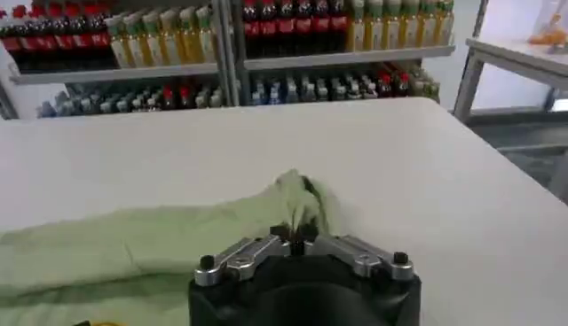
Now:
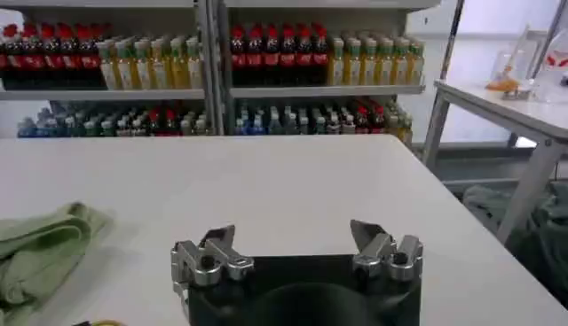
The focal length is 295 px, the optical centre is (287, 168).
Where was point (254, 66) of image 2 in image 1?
[268, 35]
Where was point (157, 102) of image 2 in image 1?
[170, 79]
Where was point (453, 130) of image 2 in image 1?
[484, 95]
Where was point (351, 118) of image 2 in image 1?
[372, 86]
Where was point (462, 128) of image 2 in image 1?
[495, 92]
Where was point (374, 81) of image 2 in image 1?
[398, 44]
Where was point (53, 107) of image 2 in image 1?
[69, 90]
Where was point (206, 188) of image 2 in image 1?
[223, 162]
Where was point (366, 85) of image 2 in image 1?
[389, 49]
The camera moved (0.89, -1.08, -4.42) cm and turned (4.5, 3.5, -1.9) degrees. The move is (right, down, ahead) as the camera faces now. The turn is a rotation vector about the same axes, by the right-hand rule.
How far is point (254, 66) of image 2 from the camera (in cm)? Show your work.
Match in image 1: (268, 35)
Lens distortion: small
With the camera's turn undone = (268, 35) rotated by (-4.5, -3.5, 1.9) degrees = (255, 61)
Shift in y = 61 − 66 = -5 px, too small to triangulate
Depth by eye ≈ 128.6 cm
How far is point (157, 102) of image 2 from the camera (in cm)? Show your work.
Match in image 1: (170, 79)
Lens distortion: small
With the camera's turn undone = (170, 79) rotated by (-4.5, -3.5, 1.9) degrees = (154, 98)
Shift in y = 98 − 102 = -4 px, too small to triangulate
Depth by eye ≈ 147.5 cm
